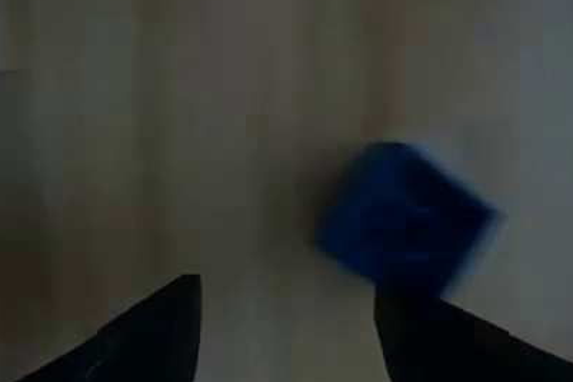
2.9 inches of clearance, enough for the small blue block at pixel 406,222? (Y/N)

Y

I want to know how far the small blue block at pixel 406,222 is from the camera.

0.110 metres

